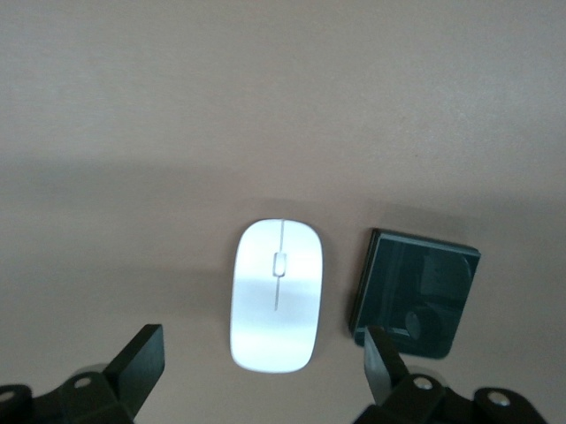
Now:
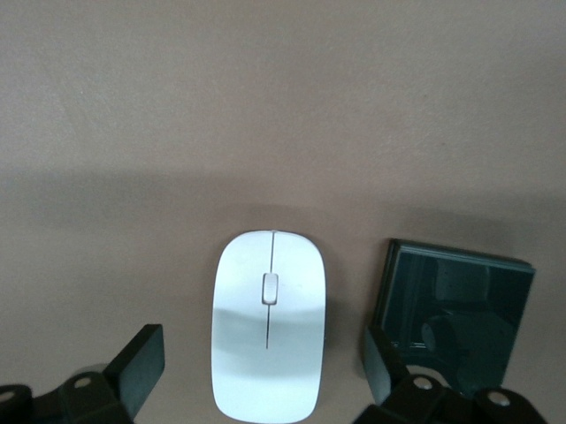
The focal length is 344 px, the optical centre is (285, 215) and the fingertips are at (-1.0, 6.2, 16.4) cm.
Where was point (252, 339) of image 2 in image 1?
[265, 304]
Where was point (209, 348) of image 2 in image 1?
[228, 311]
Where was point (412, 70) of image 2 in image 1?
[394, 97]
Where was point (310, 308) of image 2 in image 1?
[310, 281]
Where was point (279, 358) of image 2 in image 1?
[284, 319]
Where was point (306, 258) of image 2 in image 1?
[308, 241]
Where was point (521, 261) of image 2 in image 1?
[471, 247]
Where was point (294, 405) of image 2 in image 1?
[294, 357]
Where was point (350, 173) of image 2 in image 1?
[344, 176]
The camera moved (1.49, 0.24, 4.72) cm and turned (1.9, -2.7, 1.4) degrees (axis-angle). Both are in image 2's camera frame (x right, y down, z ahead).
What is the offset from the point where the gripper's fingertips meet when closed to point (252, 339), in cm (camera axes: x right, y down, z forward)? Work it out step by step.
In image 1: (265, 304)
Lens distortion: small
Corrected for the turn = (265, 304) rotated by (-1.9, 2.7, -1.4) degrees = (283, 316)
Disparity in x = 283 − 252 = 31 px
Pixels from centre = 283 − 285 = -2 px
Depth = (focal length × move right − pixels from centre × move ahead) / disparity = (344 × 1.49 − (-2) × 4.72) / 31 = (512.56 − (-9.44)) / 31 = 522 / 31 = 16.8 cm
Right of the camera = (x − centre x) × depth / focal length = (252 − 285) × 16.8 / 344 = -1.6 cm
Down from the camera = (y − centre y) × depth / focal length = (339 − 215) × 16.8 / 344 = 6.1 cm
Offset = (right, down, depth) − fingertips = (-1.6, 6.1, 16.8) − (-1.0, 6.2, 16.4) = (-0.6, -0.1, 0.4) cm
Between the fingers? yes
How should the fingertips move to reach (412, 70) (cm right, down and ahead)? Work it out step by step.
In image 1: (394, 97)
Lens distortion: small
Corrected for the turn = (394, 97) rotated by (-1.9, 2.7, -1.4) degrees = (408, 105)
Disparity in y = 105 − 70 = 35 px
Pixels from centre = 105 − 215 = -110 px
Depth = (focal length × move down − pixels from centre × move ahead) / disparity = (344 × 0.24 − (-110) × 4.72) / 35 = (82.56 − (-519.2)) / 35 = 601.76 / 35 = 17.2 cm
Right of the camera ≈ 6.4 cm
Down from the camera ≈ -7.4 cm
Offset = (right, down, depth) − fingertips = (6.4, -7.4, 17.2) − (-1.0, 6.2, 16.4) = (7.4, -13.6, 0.8) cm
Between the fingers? no
